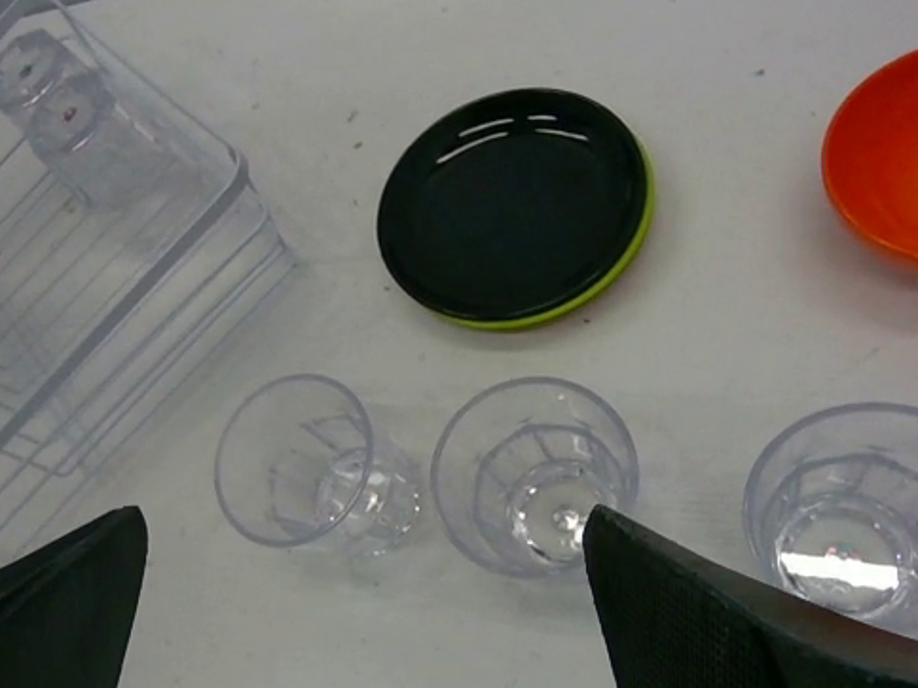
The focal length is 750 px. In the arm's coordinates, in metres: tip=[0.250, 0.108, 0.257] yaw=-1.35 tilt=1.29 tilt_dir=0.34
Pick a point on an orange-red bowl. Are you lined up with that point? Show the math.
Orange-red bowl: at (903, 154)
Spot straight below the gripper: (571, 629)
Gap right in the image ≈ 0.173 m
Gap up in the image ≈ 0.193 m
Image right, in the arm's axes = (cos(yaw), sin(yaw)) = (cos(-1.35), sin(-1.35)) = (0.219, -0.976)
Image up, in the arm's axes = (-sin(yaw), cos(yaw)) = (0.976, 0.219)
Move = gap right × image right + gap up × image up = 0.173 × (0.219, -0.976) + 0.193 × (0.976, 0.219) = (0.226, -0.127) m
New position = tip + move = (0.250, 0.108) + (0.226, -0.127) = (0.476, -0.019) m
Distance to move = √(0.226² + (-0.127)²) = 0.259 m
Lined up (within 0.02 m)? 0.259 ≥ 0.02, so no
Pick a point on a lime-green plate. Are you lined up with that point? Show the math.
Lime-green plate: at (632, 234)
Spot straight below the gripper: (571, 629)
Gap right in the image ≈ 0.056 m
Gap up in the image ≈ 0.188 m
Image right, in the arm's axes = (cos(yaw), sin(yaw)) = (cos(-1.35), sin(-1.35)) = (0.219, -0.976)
Image up, in the arm's axes = (-sin(yaw), cos(yaw)) = (0.976, 0.219)
Move = gap right × image right + gap up × image up = 0.056 × (0.219, -0.976) + 0.188 × (0.976, 0.219) = (0.196, -0.013) m
New position = tip + move = (0.250, 0.108) + (0.196, -0.013) = (0.446, 0.095) m
Distance to move = √(0.196² + (-0.013)²) = 0.196 m
Lined up (within 0.02 m)? 0.196 ≥ 0.02, so no
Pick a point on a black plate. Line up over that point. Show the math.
Black plate: at (513, 199)
Spot straight below the gripper: (571, 629)
Gap right in the image ≈ -0.004 m
Gap up in the image ≈ 0.233 m
Image right, in the arm's axes = (cos(yaw), sin(yaw)) = (cos(-1.35), sin(-1.35)) = (0.219, -0.976)
Image up, in the arm's axes = (-sin(yaw), cos(yaw)) = (0.976, 0.219)
Move = gap right × image right + gap up × image up = -0.004 × (0.219, -0.976) + 0.233 × (0.976, 0.219) = (0.227, 0.055) m
New position = tip + move = (0.250, 0.108) + (0.227, 0.055) = (0.477, 0.163) m
Distance to move = √(0.227² + 0.055²) = 0.234 m
Lined up before moving (within 0.02 m)? 0.234 ≥ 0.02, so no
